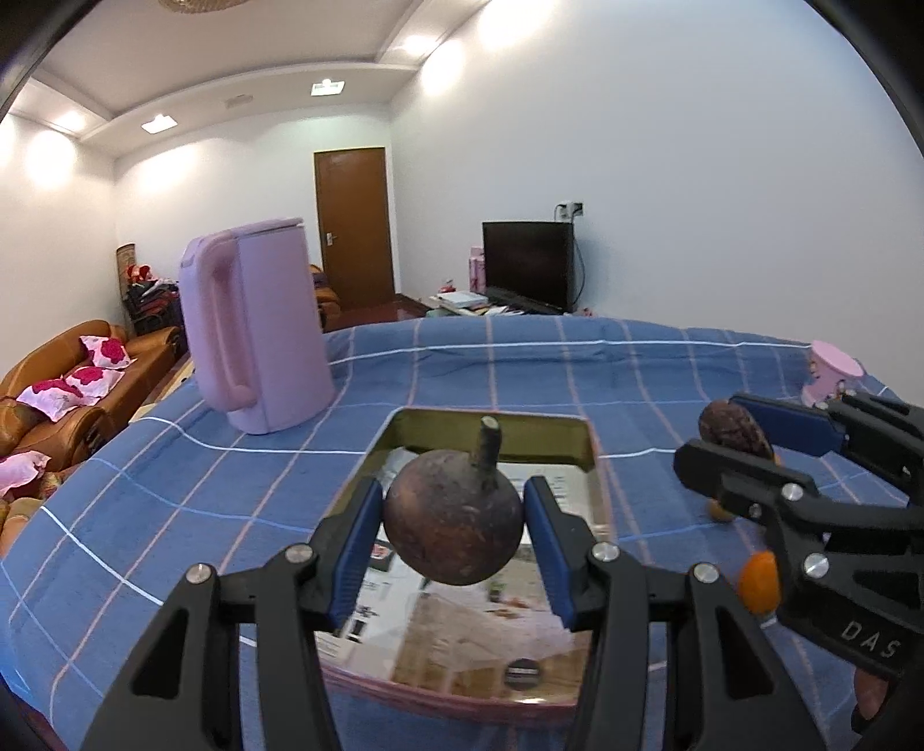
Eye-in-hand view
### If only the right half of the picture were kept, would the part of the blue checked cloth at (174, 463) be cropped out?
Yes

### A card covers exactly one half of the image, left or right. Which half must it be if the part of the blue checked cloth at (174, 463) is showing?
Right

